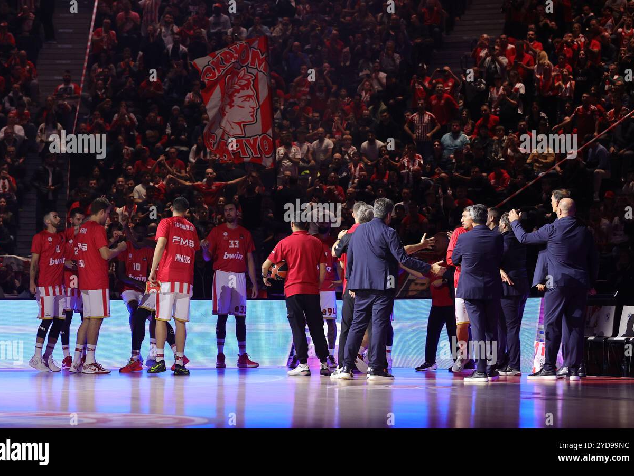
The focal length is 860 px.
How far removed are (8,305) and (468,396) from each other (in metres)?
6.82

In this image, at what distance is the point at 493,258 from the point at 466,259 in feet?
0.89

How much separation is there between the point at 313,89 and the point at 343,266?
8296 millimetres

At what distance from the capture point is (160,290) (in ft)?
32.3

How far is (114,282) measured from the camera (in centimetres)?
1468

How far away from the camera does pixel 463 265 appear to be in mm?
8876

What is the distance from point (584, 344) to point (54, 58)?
47.0ft

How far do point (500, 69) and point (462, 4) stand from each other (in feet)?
12.3

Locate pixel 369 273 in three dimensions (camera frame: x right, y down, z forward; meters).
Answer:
(0.54, 0.36, 8.96)

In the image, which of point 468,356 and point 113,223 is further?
point 113,223

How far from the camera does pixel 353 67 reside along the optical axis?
1875cm

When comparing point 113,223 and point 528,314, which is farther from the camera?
point 113,223

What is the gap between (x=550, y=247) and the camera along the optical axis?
9366mm

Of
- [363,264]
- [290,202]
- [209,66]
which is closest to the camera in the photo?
[363,264]

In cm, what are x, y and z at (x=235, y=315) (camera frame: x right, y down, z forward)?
(-106, 100, 1121)

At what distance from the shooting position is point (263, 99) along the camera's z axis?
1768cm

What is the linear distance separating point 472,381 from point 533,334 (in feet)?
9.64

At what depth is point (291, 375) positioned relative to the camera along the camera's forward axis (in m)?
9.88

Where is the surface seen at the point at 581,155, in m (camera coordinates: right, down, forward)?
(4.61, -1.43, 15.06)

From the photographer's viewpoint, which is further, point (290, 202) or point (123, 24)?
point (123, 24)

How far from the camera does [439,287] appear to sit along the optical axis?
1092 cm

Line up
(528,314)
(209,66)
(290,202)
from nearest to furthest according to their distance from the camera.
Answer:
(528,314) < (290,202) < (209,66)

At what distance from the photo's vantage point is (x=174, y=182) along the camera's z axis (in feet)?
53.2
